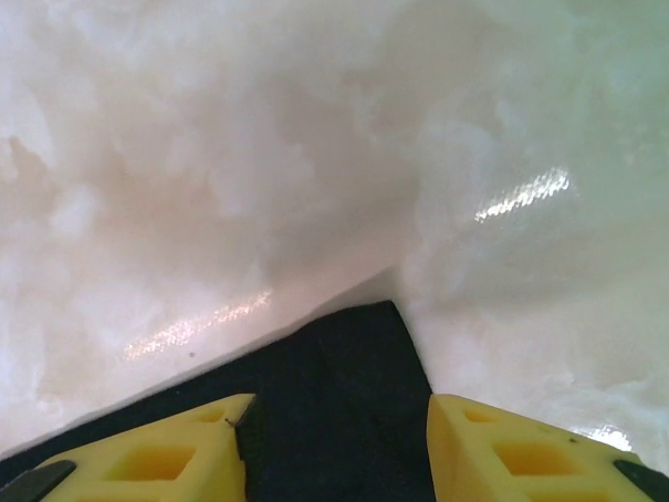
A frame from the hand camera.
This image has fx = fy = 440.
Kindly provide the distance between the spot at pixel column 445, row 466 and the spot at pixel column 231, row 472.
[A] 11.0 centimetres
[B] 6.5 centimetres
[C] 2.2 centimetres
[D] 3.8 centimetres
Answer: [D]
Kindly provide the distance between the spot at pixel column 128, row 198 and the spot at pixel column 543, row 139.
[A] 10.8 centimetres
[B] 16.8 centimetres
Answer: [A]
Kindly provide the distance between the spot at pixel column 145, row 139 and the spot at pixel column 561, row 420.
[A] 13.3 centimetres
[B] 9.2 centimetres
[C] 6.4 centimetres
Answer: [A]
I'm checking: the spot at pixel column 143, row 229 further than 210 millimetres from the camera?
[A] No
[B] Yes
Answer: [A]
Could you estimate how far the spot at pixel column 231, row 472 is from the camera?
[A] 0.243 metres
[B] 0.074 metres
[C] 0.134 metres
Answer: [B]
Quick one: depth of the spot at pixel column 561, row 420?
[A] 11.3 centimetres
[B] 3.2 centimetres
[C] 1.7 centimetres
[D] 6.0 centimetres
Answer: [A]
